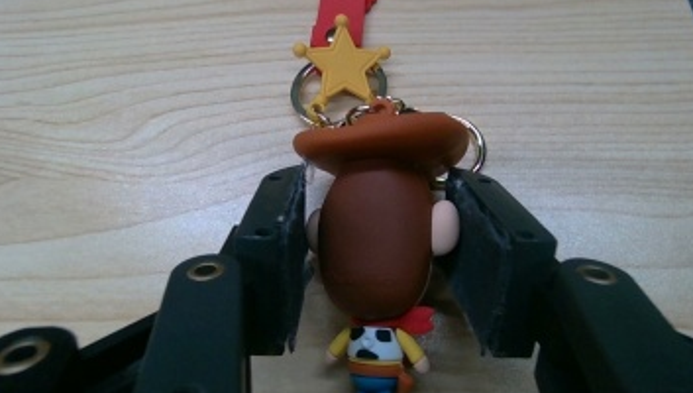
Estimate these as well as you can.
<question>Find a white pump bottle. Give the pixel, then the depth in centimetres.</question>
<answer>not in this picture</answer>
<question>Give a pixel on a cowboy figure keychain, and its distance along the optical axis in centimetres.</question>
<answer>(377, 248), 7.9 centimeters</answer>
